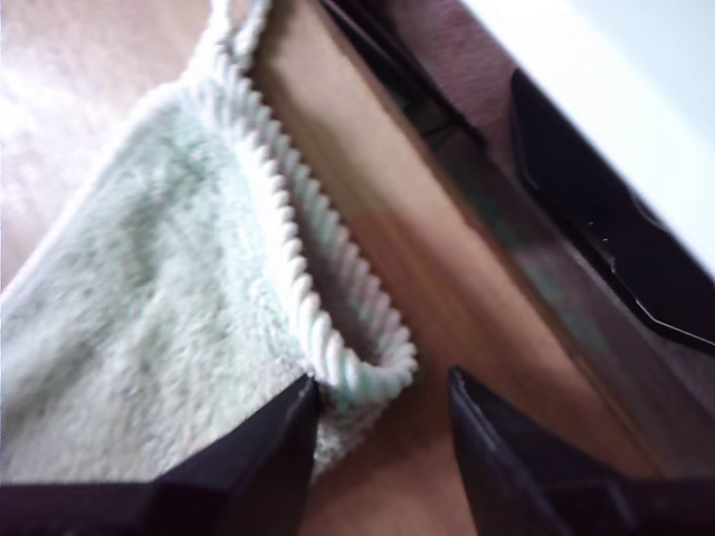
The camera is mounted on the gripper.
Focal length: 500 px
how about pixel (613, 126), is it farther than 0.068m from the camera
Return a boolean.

true

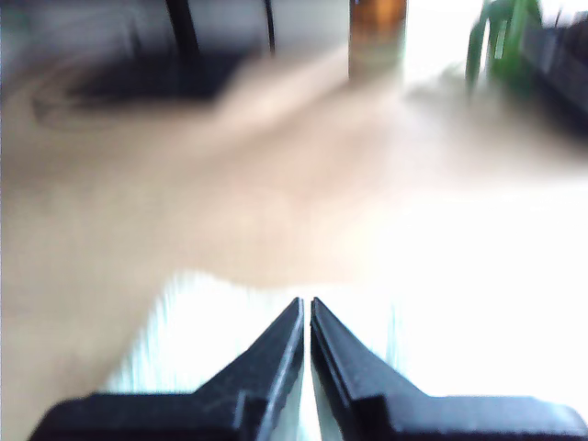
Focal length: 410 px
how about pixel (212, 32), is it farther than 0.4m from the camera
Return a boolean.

true

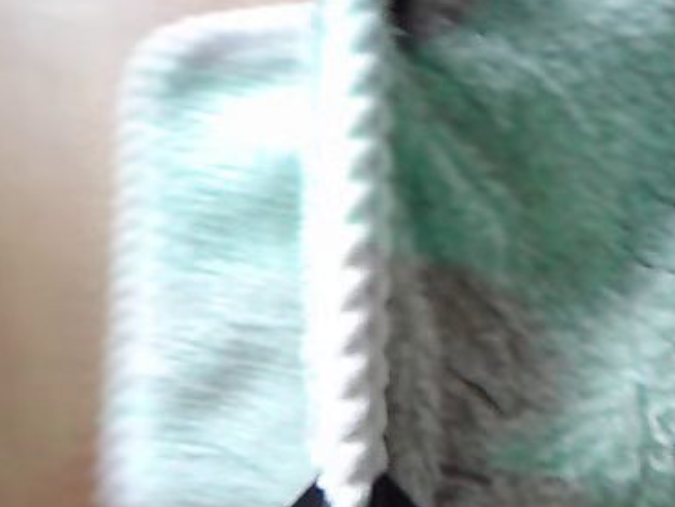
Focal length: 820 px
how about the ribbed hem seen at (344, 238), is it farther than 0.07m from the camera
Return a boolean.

true

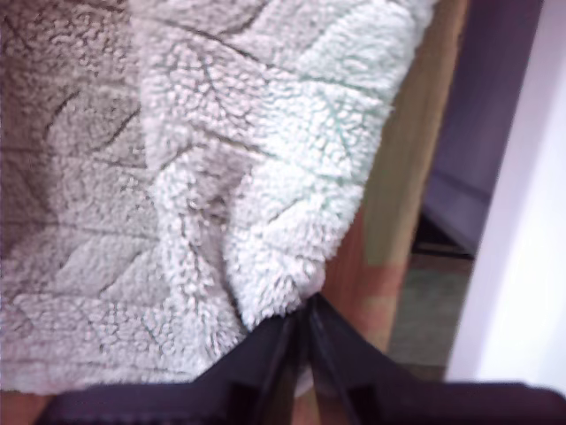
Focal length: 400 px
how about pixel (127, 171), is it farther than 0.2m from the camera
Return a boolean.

false

